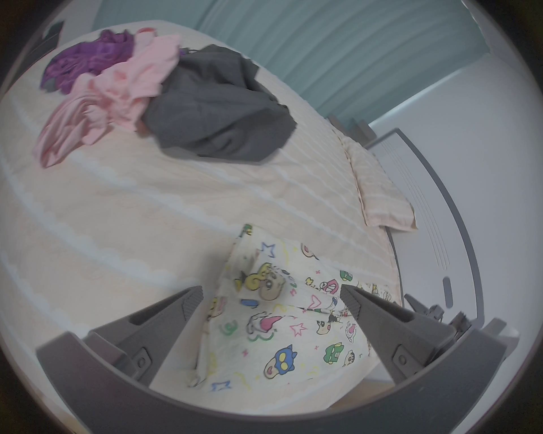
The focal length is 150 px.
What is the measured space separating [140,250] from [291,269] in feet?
0.591

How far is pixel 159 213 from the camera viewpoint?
0.132 metres

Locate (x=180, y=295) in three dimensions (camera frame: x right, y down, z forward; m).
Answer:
(-0.050, 0.044, 0.068)

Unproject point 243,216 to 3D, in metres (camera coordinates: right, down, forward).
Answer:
(-0.038, -0.001, 0.199)

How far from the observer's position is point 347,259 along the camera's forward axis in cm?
33.1

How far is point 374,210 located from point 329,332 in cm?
55.9

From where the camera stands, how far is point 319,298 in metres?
0.188

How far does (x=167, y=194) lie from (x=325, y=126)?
0.986 metres

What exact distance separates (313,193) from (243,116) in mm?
237

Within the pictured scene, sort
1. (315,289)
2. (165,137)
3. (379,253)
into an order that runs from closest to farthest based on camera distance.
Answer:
(165,137), (315,289), (379,253)

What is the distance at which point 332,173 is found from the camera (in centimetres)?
49.1

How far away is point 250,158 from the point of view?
9.25 inches

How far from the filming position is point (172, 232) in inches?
5.33

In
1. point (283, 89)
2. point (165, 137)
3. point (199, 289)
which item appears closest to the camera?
point (199, 289)

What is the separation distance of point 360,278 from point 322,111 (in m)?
1.514

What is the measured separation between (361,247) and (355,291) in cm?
42.0

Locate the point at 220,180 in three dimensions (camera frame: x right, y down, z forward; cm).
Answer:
(-7.0, -5.1, 19.7)

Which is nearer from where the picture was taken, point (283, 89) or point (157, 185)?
point (157, 185)

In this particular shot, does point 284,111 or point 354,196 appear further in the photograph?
point 354,196

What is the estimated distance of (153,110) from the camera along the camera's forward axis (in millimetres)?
115

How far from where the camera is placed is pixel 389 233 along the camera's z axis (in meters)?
0.735

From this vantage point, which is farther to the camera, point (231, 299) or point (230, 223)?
point (230, 223)

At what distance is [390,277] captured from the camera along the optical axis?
1.818ft
